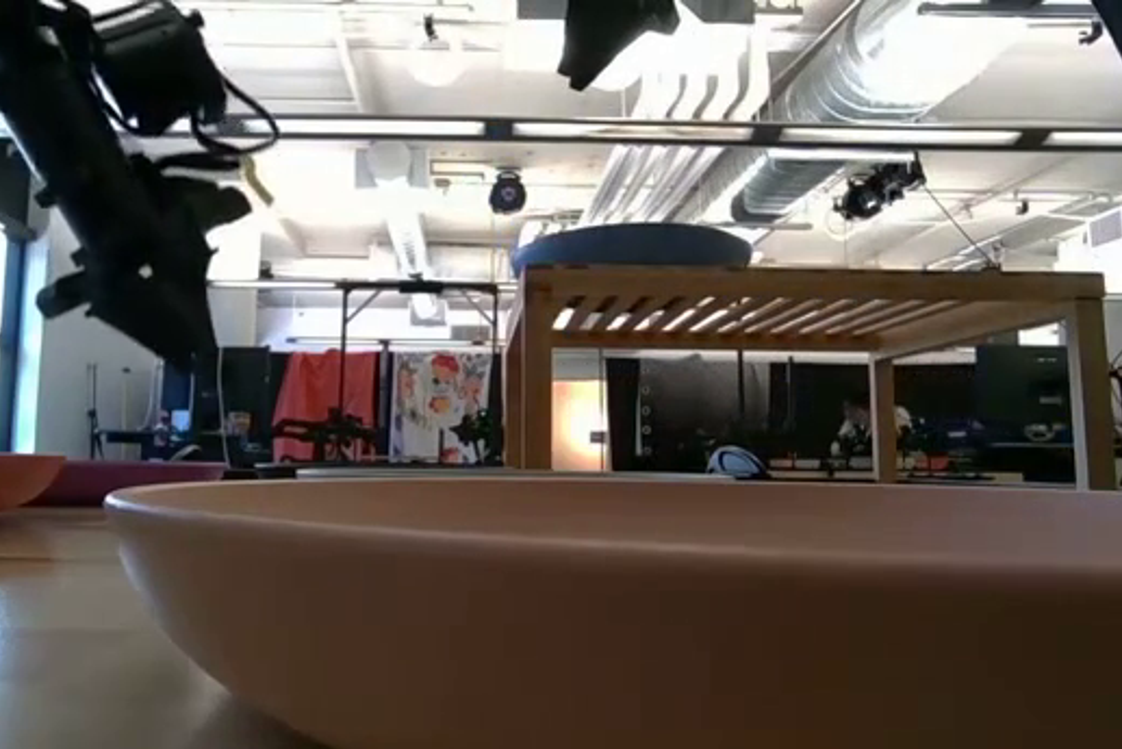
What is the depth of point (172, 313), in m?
0.463
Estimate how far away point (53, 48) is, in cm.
47.4
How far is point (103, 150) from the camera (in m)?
0.446
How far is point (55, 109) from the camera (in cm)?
43.2
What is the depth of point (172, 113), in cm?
47.4
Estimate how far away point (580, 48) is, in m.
0.508
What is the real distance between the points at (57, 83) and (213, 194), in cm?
12.0
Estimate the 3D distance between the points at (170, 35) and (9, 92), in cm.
10.3
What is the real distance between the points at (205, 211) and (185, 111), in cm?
10.9
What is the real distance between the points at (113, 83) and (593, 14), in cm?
32.5
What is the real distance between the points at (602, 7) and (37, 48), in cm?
37.4
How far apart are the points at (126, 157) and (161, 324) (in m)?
0.113
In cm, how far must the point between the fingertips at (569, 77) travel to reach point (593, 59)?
2.4
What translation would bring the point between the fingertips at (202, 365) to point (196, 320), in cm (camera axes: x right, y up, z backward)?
0.4, 3.0, 2.3
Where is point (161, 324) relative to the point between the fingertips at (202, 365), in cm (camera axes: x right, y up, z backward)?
-2.8, 2.9, 0.4
